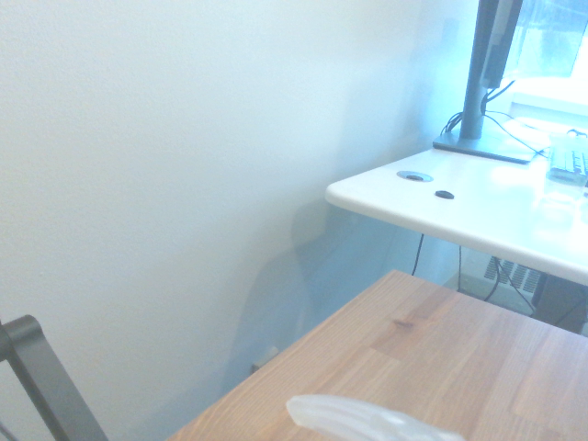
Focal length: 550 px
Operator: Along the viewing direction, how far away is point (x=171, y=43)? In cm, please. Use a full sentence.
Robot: The distance from the camera to point (x=171, y=43) is 69.5 cm.
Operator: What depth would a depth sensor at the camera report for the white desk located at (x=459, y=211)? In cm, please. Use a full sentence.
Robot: In camera coordinates, the white desk located at (x=459, y=211) has a depth of 96.9 cm.
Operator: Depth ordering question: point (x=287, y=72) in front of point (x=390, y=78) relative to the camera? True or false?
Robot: True
